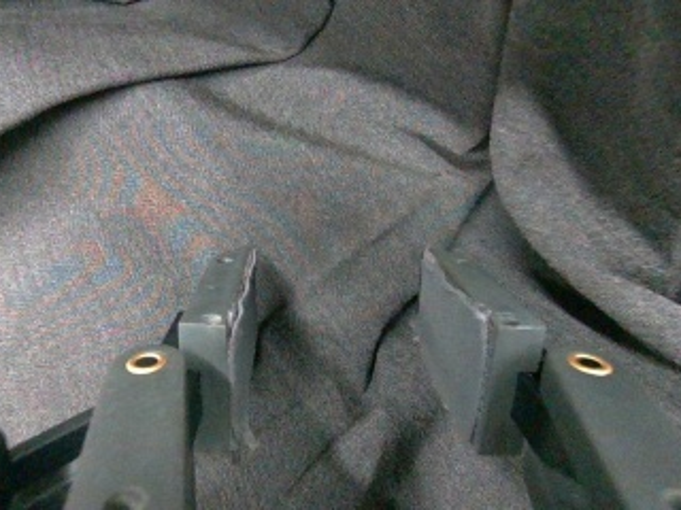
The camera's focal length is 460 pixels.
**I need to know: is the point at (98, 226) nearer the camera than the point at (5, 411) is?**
No.

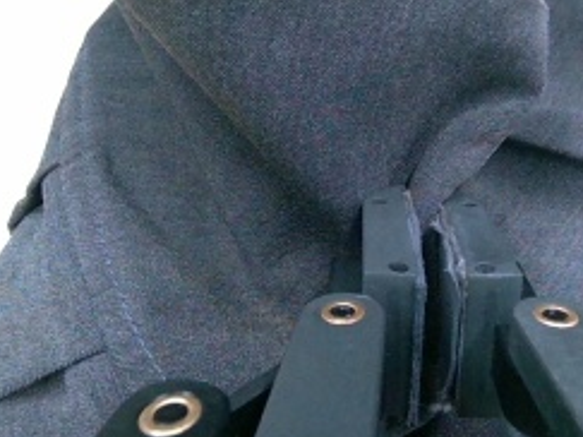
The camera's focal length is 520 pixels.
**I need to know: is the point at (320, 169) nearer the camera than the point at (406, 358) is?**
No.

